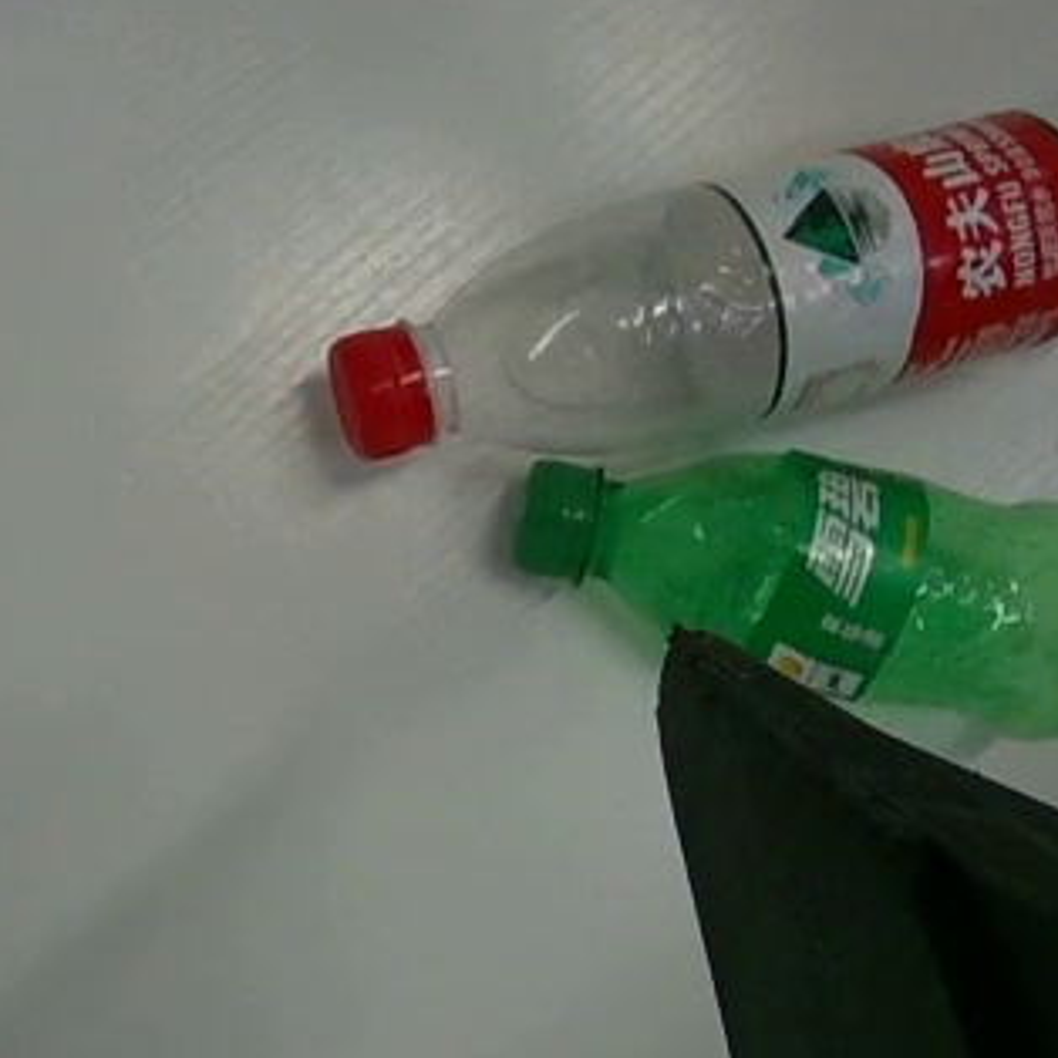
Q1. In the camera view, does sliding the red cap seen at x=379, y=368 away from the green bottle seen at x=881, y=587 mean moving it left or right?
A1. left

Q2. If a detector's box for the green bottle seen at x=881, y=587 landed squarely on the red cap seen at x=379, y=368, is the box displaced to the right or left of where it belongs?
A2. left

